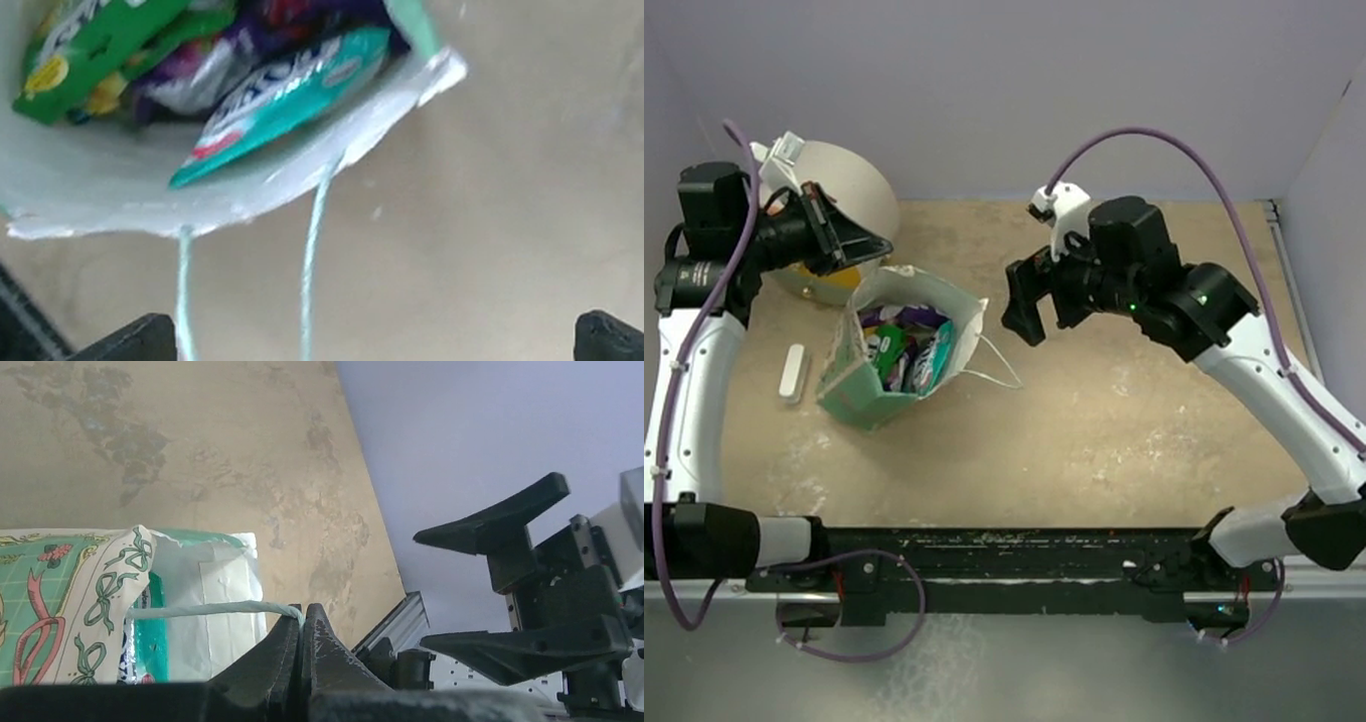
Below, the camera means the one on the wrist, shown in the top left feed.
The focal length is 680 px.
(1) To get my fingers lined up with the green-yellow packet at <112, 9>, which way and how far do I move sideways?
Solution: Left: 13.0 centimeters.
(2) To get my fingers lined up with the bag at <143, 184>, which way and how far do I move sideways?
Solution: Left: 11.6 centimeters.
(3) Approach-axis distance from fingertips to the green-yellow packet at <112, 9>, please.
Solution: 22.1 centimeters.
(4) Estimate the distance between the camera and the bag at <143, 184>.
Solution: 33.8 centimeters.
